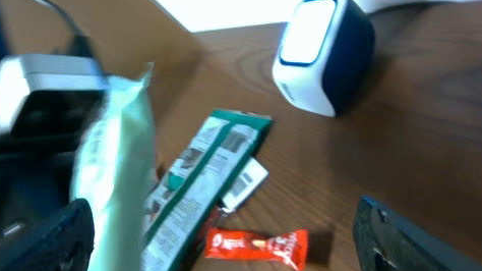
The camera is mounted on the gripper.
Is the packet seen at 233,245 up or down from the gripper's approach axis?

Down

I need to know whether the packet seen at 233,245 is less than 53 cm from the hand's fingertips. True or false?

True

